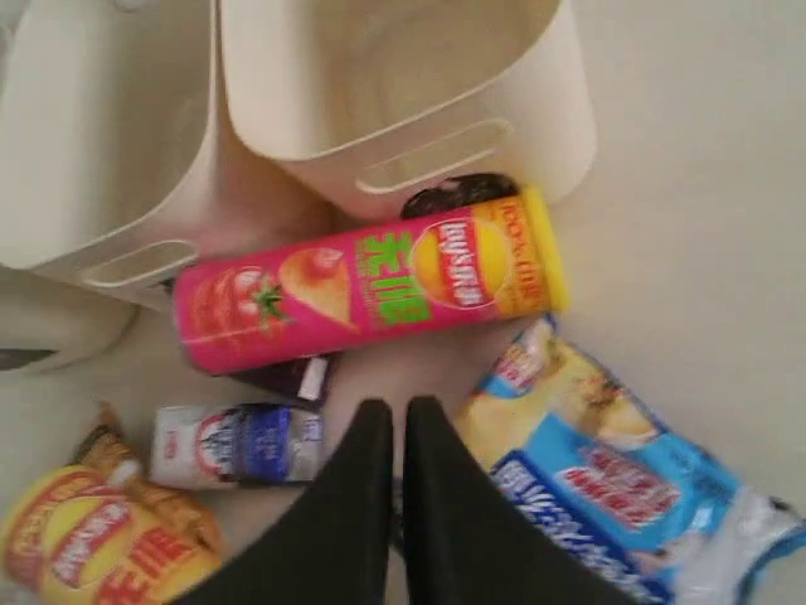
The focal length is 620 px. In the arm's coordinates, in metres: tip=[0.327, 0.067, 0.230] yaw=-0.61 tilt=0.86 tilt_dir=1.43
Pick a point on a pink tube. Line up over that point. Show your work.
Pink tube: at (367, 296)
Going straight down, the gripper lands at: (587, 492)
Gap right in the picture ≈ -0.093 m
Gap up in the picture ≈ 0.093 m
Picture right, in the arm's axes = (cos(yaw), sin(yaw)) = (cos(-0.61), sin(-0.61)) = (0.820, -0.573)
Picture up, in the arm's axes = (-sin(yaw), cos(yaw)) = (0.573, 0.820)
Move = gap right × picture right + gap up × picture up = -0.093 × (0.820, -0.573) + 0.093 × (0.573, 0.820) = (-0.023, 0.130) m
New position = tip + move = (0.327, 0.067) + (-0.023, 0.130) = (0.304, 0.197) m
Distance to move = √((-0.023)² + 0.130²) = 0.132 m
Lined up already (within 0.02 m)? 0.132 ≥ 0.02, so no
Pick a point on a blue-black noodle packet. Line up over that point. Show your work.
Blue-black noodle packet: at (603, 479)
Going straight down, the gripper lands at: (587, 492)
Gap right in the picture ≈ 0.007 m
Gap up in the picture ≈ 0.006 m
Picture right, in the arm's axes = (cos(yaw), sin(yaw)) = (cos(-0.61), sin(-0.61)) = (0.820, -0.573)
Picture up, in the arm's axes = (-sin(yaw), cos(yaw)) = (0.573, 0.820)
Move = gap right × picture right + gap up × picture up = 0.007 × (0.820, -0.573) + 0.006 × (0.573, 0.820) = (0.009, 0.001) m
New position = tip + move = (0.327, 0.067) + (0.009, 0.001) = (0.336, 0.068) m
Distance to move = √(0.009² + 0.001²) = 0.009 m
Lined up already (within 0.02 m)? 0.009 < 0.02, so yes
